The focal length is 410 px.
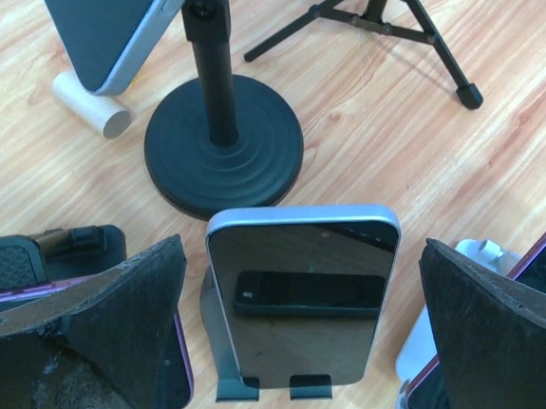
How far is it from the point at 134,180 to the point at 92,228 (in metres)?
0.049

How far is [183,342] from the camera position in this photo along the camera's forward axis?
0.587 feet

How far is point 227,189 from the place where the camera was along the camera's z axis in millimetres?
281

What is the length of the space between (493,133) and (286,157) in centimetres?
17.3

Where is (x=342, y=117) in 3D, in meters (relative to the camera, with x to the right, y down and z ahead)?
(0.055, -0.068, 0.317)

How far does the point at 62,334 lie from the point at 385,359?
23.2cm

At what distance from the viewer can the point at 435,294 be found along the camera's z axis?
12.9 cm

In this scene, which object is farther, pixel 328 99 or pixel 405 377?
pixel 328 99

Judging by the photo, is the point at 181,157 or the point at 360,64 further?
the point at 360,64

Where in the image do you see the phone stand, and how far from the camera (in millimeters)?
(229, 385), 244 millimeters

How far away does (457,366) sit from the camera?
111mm

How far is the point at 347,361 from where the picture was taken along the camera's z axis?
216 millimetres

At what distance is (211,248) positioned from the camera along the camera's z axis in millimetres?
144

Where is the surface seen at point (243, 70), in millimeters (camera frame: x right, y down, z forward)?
(-23, -106, 327)

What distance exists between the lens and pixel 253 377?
230 millimetres

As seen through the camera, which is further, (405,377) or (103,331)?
(405,377)

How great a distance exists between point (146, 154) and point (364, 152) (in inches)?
6.18

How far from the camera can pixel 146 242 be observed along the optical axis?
11.17 inches
